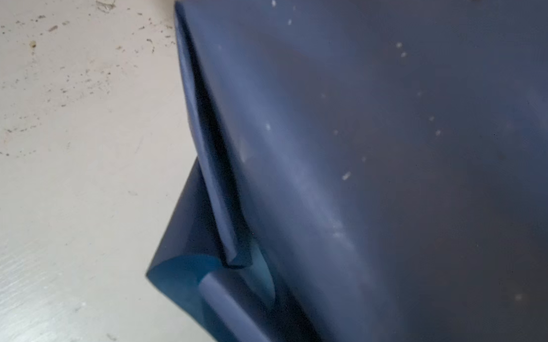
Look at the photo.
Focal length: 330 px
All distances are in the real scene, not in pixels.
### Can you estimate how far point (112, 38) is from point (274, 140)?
15.6cm

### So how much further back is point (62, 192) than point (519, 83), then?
5.3cm

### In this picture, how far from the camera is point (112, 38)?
19.1cm

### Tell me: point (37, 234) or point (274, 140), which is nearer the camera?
Point (274, 140)

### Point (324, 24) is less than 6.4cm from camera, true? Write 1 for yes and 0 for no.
0

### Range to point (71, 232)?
14.2cm

